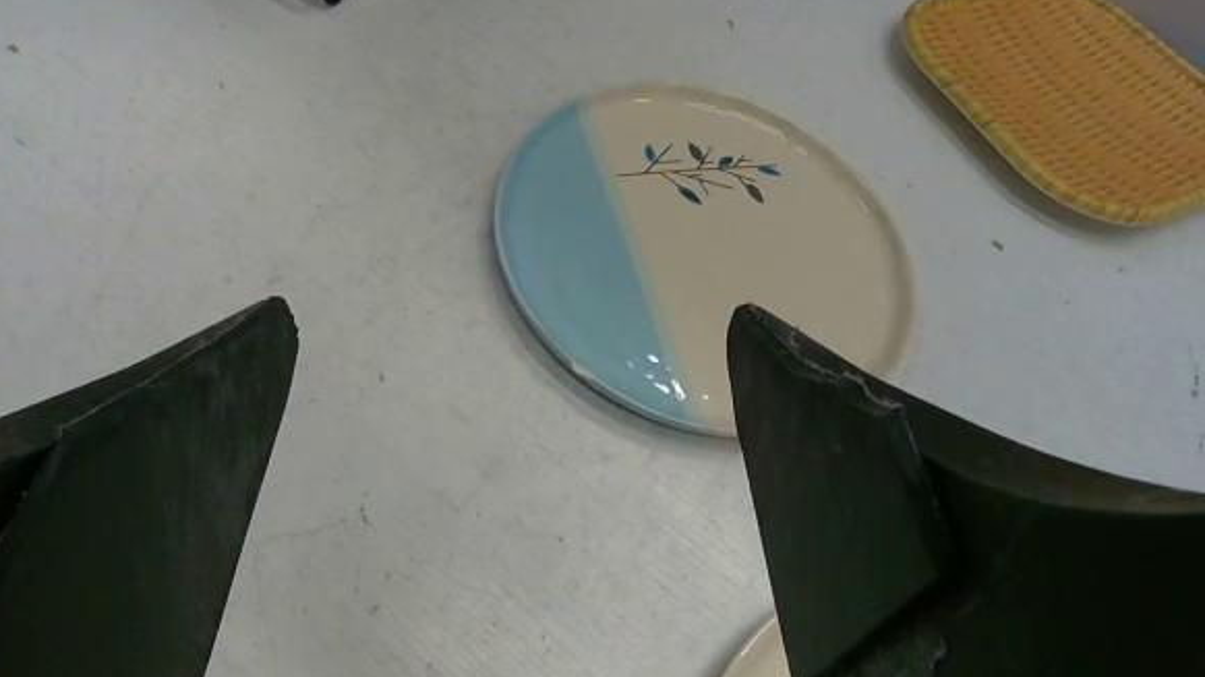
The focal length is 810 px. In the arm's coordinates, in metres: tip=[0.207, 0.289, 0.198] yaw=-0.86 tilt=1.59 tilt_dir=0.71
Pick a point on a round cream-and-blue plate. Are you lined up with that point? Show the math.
Round cream-and-blue plate: pixel (659, 210)
Going straight down, the gripper lands at: (451, 604)
Gap right in the image ~ 0.089 m
Gap up in the image ~ 0.186 m
Image right, in the arm's axes = (cos(yaw), sin(yaw)) = (cos(-0.86), sin(-0.86)) = (0.652, -0.758)
Image up, in the arm's axes = (-sin(yaw), cos(yaw)) = (0.758, 0.652)
Move = gap right * image right + gap up * image up = 0.089 * (0.652, -0.758) + 0.186 * (0.758, 0.652) = (0.199, 0.054) m
New position = tip + move = (0.207, 0.289) + (0.199, 0.054) = (0.406, 0.343) m
Distance to move = sqrt(0.199**2 + 0.054**2) = 0.206 m
Lined up (within 0.02 m)? 0.206 >= 0.02, so no
